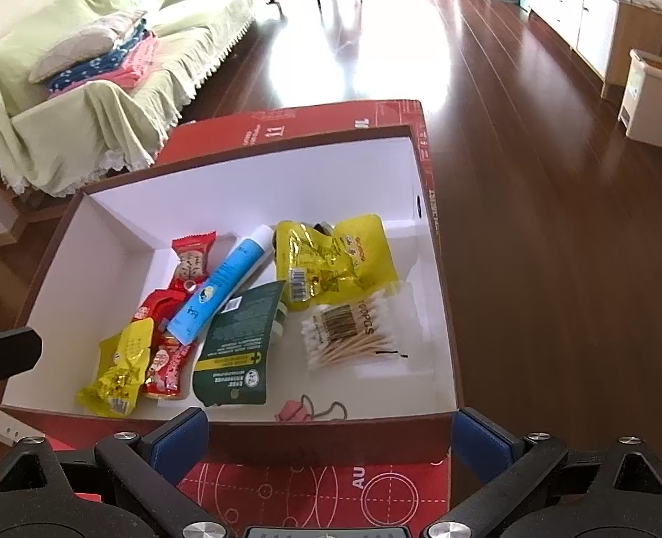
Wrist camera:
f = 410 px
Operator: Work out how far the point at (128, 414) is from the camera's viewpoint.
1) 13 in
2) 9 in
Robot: 1
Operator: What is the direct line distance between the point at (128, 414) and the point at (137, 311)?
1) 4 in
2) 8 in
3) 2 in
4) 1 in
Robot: 1
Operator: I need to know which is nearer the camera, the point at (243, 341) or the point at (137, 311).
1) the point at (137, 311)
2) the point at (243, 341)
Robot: 2
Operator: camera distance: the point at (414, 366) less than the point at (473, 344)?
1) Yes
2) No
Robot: 1
